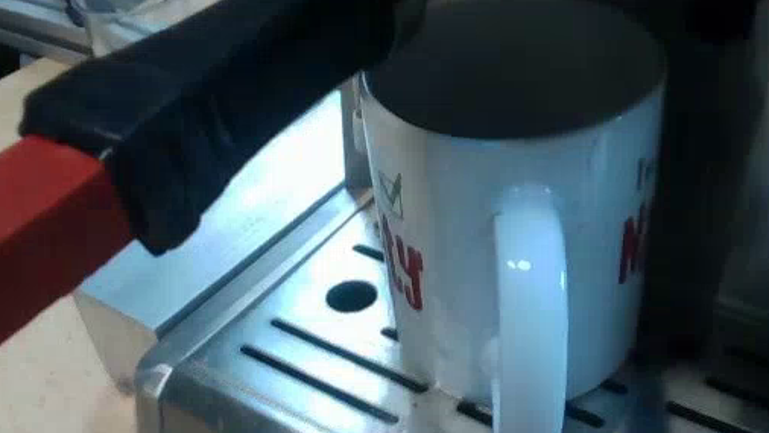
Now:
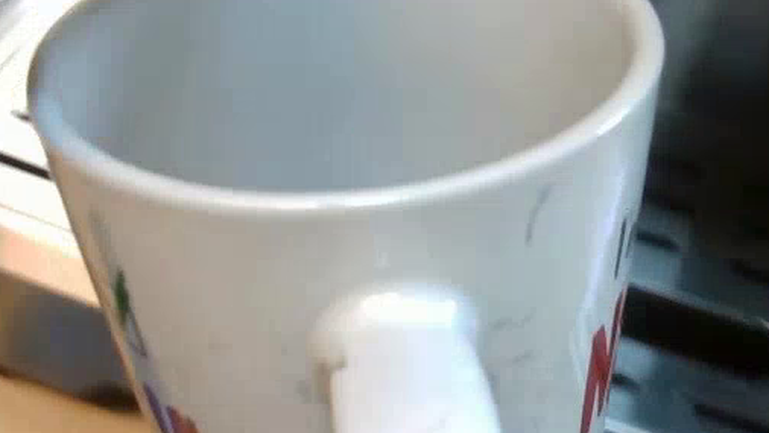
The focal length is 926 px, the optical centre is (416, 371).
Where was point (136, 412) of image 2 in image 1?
out of view
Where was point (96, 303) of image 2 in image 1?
out of view
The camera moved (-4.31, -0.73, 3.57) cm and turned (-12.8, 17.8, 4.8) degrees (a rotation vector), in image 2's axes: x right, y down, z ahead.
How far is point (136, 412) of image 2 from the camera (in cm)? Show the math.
In image 1: out of view, so can't triangulate
Estimated depth ≈ 26.5 cm
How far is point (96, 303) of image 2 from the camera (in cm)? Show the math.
In image 1: out of view, so can't triangulate
Estimated depth ≈ 21.7 cm
